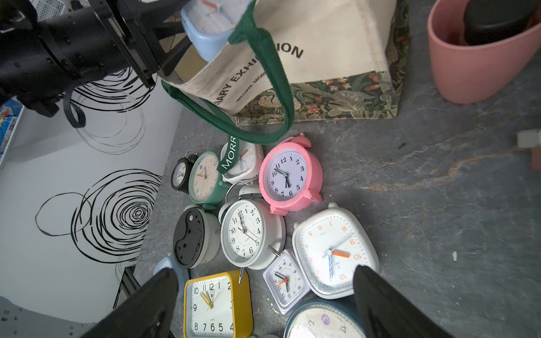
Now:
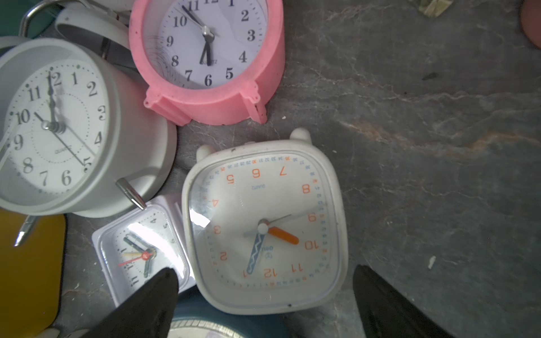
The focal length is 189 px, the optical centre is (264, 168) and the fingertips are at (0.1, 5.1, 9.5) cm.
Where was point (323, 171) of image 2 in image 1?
[349, 218]
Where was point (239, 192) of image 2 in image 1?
[315, 238]
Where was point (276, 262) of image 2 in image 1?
[343, 270]
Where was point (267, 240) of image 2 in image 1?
[334, 259]
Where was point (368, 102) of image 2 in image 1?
[371, 172]
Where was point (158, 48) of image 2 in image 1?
[269, 187]
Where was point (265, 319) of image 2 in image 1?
[345, 300]
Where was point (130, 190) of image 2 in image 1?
[273, 249]
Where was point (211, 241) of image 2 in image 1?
[310, 266]
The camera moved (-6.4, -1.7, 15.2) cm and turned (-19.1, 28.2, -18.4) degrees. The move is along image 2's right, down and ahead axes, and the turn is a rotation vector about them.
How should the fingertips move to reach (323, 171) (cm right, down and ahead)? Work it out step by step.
Same point in image 1: (349, 218)
Lens distortion: small
Corrected for the turn = (349, 218) rotated by (19.1, -28.2, 18.4) degrees = (242, 160)
Parallax in x = 242 - 323 = -81 px
Pixels from centre = 242 - 264 = -22 px
Depth = (focal length · move right - pixels from centre · move ahead) / parallax = (189 · (-6.4) - (-22) · 15.2) / (-81) = (-1209.6 - (-334.4)) / (-81) = -875.2 / (-81) = 10.8 cm
Right of the camera = (x - centre x) · depth / focal length = (323 - 264) · 10.8 / 189 = 3.4 cm
Down from the camera = (y - centre y) · depth / focal length = (171 - 168) · 10.8 / 189 = 0.2 cm
Offset = (right, down, depth) - fingertips = (3.4, 0.2, 10.8) - (0.1, 5.1, 9.5) = (3.3, -4.9, 1.3) cm
Between the fingers? no
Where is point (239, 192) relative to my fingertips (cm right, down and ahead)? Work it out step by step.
Same point in image 1: (315, 238)
Lens distortion: small
Corrected for the turn = (315, 238) rotated by (19.1, -28.2, 18.4) degrees = (207, 169)
Parallax in x = 207 - 239 = -32 px
Pixels from centre = 207 - 264 = -57 px
Depth = (focal length · move right - pixels from centre · move ahead) / parallax = (189 · (-6.4) - (-57) · 15.2) / (-32) = (-1209.6 - (-866.4)) / (-32) = -343.2 / (-32) = 10.7 cm
Right of the camera = (x - centre x) · depth / focal length = (239 - 264) · 10.7 / 189 = -1.4 cm
Down from the camera = (y - centre y) · depth / focal length = (192 - 168) · 10.7 / 189 = 1.4 cm
Offset = (right, down, depth) - fingertips = (-1.4, 1.4, 10.7) - (0.1, 5.1, 9.5) = (-1.5, -3.7, 1.2) cm
Between the fingers? no
